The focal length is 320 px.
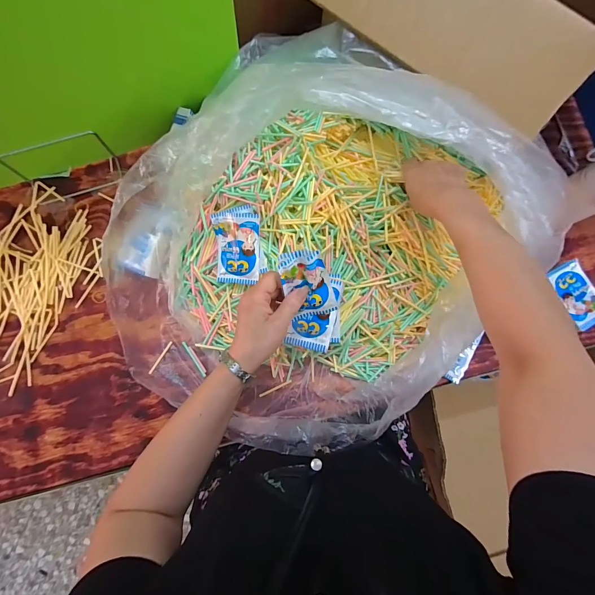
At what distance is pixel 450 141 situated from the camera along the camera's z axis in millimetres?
314

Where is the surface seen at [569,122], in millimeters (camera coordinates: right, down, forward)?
(551, -354, 655)

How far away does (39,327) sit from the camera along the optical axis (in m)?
0.52

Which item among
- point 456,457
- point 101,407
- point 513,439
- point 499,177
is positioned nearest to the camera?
point 513,439

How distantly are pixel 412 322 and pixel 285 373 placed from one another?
216 mm

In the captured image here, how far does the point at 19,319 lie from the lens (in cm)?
51.2

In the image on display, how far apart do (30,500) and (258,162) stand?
51.19 inches

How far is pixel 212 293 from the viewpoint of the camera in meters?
0.51

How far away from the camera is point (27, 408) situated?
510mm

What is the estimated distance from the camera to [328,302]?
16.23 inches

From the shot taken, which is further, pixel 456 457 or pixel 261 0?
pixel 456 457

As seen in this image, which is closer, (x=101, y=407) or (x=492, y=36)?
(x=492, y=36)

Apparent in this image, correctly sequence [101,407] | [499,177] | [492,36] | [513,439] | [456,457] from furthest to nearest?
1. [456,457]
2. [101,407]
3. [492,36]
4. [499,177]
5. [513,439]

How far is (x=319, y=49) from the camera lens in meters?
0.41

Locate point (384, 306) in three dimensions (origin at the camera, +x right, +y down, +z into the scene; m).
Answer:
(0.134, 0.014, 0.501)

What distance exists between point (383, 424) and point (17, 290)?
23.14 inches

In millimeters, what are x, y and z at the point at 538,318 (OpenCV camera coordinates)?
(212, 19, 286)

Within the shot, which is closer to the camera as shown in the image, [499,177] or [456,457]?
[499,177]

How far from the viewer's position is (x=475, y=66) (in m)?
0.40

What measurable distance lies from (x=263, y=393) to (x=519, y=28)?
576mm

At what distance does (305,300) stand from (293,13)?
514 millimetres

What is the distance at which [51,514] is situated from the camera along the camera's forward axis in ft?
3.46

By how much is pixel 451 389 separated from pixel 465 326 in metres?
0.58
